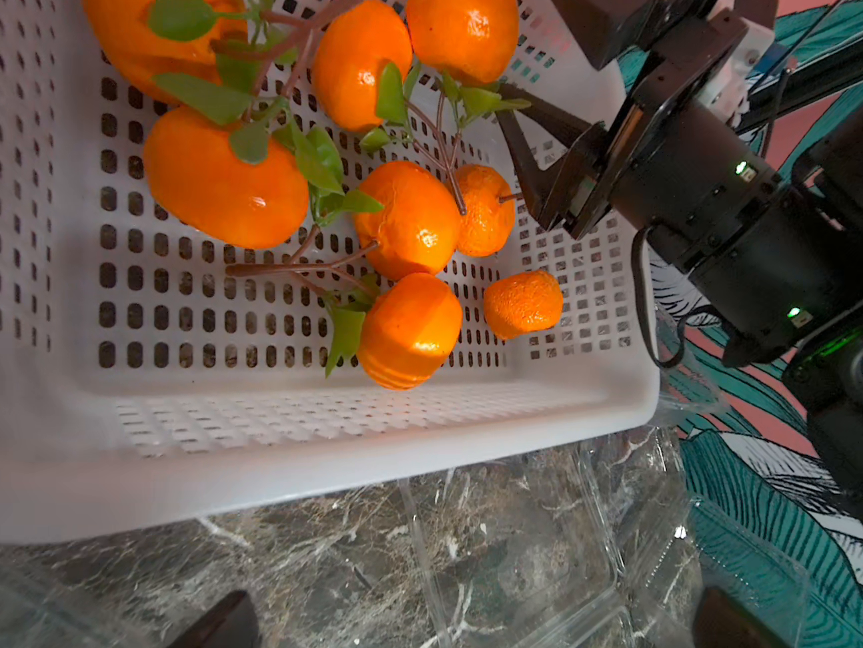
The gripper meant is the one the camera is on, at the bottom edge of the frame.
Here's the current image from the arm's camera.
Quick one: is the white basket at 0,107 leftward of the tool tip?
yes

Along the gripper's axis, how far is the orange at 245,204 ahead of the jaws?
It's 12.3 cm.

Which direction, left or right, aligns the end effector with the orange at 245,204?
Left for the orange at 245,204.

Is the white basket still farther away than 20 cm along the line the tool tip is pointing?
no

